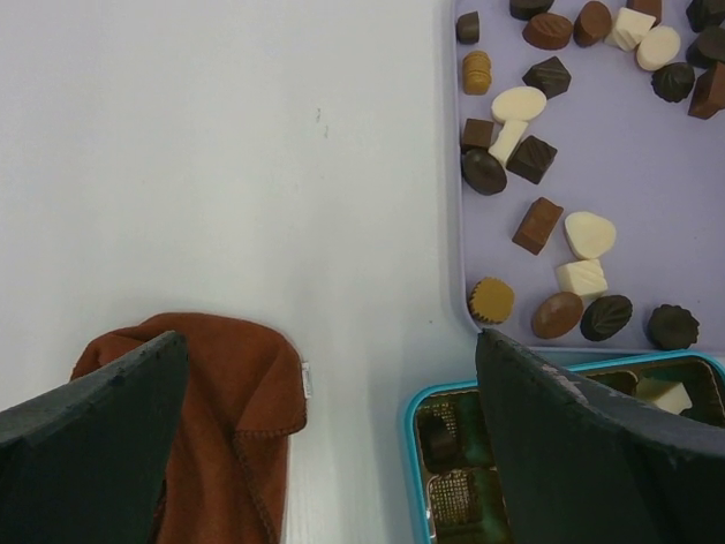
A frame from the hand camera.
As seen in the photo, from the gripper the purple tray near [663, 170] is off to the right.
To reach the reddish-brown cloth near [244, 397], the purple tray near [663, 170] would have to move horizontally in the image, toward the left.
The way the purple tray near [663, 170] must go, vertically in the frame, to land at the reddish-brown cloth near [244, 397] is down.
